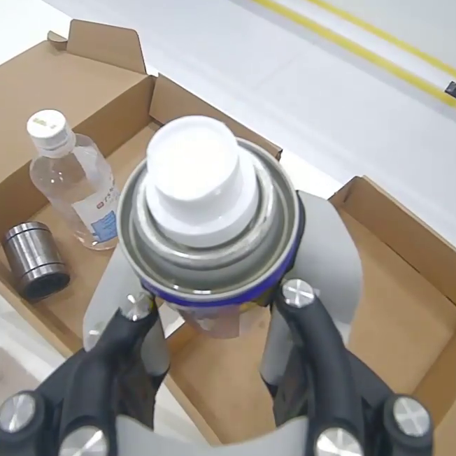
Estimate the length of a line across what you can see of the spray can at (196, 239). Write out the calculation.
Actual size: about 4.5 cm
Endpoints: (159, 297), (258, 146)
Apparent size = sqrt((258 - 159)^2 + (297 - 146)^2) = 181 px
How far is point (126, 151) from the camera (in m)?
0.471
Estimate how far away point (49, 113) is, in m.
0.256
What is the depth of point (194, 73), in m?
1.742
